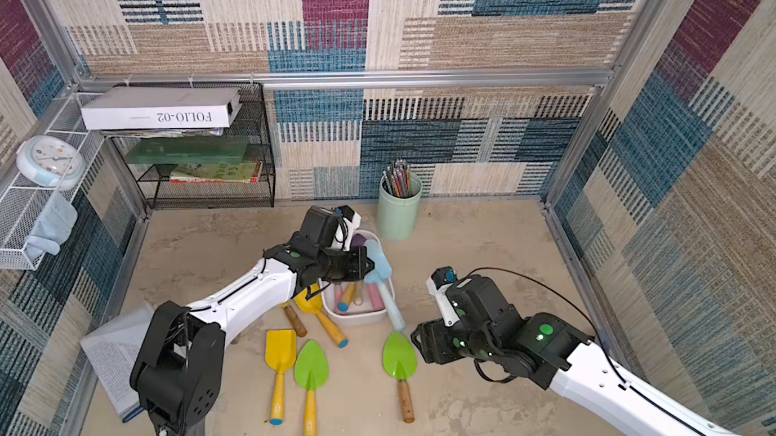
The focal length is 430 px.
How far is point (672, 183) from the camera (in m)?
0.828
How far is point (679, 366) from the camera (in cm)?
82.5
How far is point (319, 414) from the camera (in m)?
0.863
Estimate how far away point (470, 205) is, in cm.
122.3
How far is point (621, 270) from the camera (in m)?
0.987
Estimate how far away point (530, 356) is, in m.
0.519
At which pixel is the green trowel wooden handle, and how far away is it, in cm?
(398, 359), 93.2 cm
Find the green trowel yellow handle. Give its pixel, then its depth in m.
(311, 368), 0.918 m
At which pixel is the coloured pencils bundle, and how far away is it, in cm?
(397, 175), 104.7 cm
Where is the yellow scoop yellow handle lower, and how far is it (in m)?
(280, 345), 0.935 m
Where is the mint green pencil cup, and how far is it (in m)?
(396, 215), 1.090 m
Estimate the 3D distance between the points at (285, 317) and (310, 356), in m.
0.114
